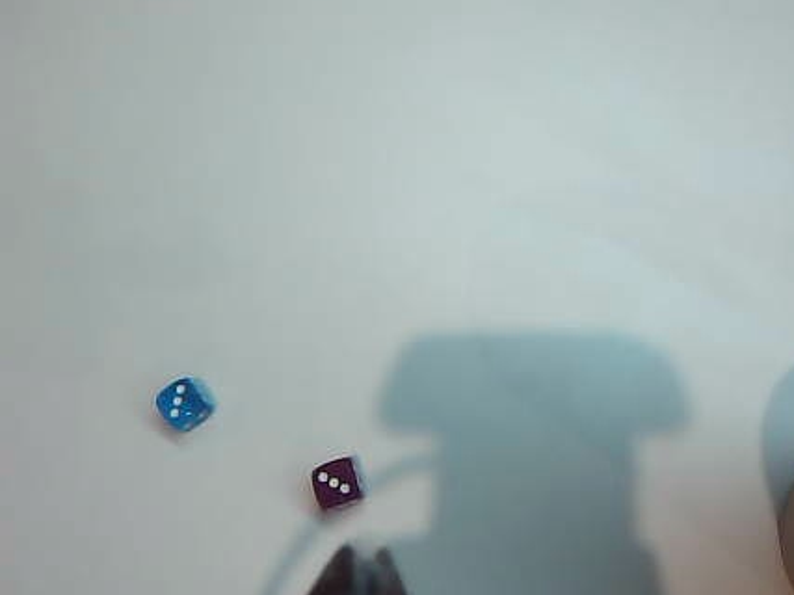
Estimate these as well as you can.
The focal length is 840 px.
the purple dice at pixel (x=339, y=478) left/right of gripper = left
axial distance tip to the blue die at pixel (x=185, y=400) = 12.0cm
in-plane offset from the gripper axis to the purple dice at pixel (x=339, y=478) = 2.2cm to the left and 10.2cm down
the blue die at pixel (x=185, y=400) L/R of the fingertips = left
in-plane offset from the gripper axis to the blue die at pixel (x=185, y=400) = 6.9cm to the left and 9.2cm down
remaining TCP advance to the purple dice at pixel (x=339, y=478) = 10.0cm
